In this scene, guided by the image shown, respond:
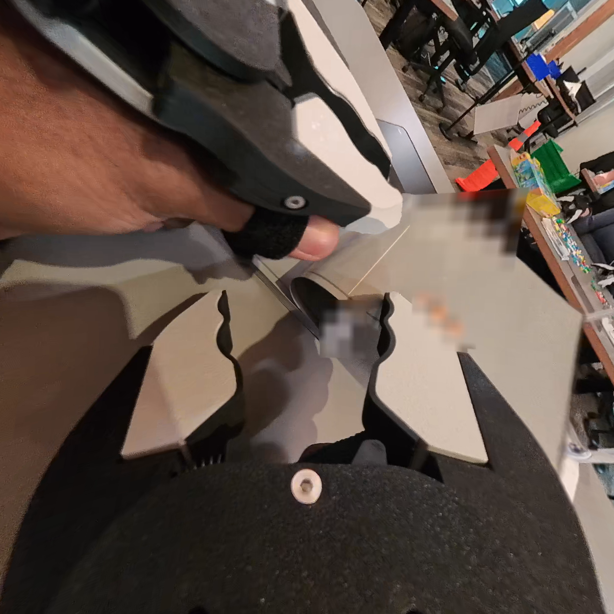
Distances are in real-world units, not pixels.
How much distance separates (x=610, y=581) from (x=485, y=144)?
16.735ft

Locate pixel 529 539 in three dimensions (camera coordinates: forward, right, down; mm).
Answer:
(47, 40, 42)

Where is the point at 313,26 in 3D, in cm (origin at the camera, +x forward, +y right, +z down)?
(9.7, 0.3, -10.5)

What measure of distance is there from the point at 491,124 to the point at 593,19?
3.209 m

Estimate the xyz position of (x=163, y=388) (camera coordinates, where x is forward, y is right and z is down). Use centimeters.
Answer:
(7.3, -4.1, 2.3)

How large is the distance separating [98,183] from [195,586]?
0.084 metres

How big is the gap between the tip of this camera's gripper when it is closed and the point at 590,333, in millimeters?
1514

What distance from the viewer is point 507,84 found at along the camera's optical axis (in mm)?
4973

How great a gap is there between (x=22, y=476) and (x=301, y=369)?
0.126m

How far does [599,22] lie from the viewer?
3904 mm

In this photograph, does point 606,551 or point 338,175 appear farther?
point 606,551

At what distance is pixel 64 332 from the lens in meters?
0.113

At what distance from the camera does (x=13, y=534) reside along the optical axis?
3.53 inches

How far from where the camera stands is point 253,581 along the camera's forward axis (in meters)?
0.039

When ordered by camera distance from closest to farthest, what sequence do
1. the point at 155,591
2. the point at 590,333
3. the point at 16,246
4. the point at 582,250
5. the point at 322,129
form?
the point at 155,591 → the point at 322,129 → the point at 16,246 → the point at 590,333 → the point at 582,250

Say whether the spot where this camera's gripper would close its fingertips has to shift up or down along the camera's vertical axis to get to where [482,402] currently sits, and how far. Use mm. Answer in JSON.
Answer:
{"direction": "down", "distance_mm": 35}

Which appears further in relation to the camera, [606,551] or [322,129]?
[606,551]

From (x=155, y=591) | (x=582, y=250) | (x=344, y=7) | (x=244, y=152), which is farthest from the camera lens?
(x=582, y=250)

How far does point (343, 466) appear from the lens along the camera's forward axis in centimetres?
5.3

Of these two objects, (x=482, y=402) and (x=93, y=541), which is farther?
(x=482, y=402)

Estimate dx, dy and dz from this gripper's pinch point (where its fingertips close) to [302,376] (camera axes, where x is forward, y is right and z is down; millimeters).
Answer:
(22, -3, 53)

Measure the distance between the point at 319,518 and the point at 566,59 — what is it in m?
8.253

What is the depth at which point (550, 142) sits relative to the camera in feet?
4.275

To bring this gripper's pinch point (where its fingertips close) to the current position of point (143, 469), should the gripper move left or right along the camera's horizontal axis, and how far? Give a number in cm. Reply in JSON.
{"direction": "left", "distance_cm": 3.4}

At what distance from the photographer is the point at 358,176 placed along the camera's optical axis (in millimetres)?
94

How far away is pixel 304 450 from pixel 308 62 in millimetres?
180

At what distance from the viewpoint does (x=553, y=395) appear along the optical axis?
4.99 inches
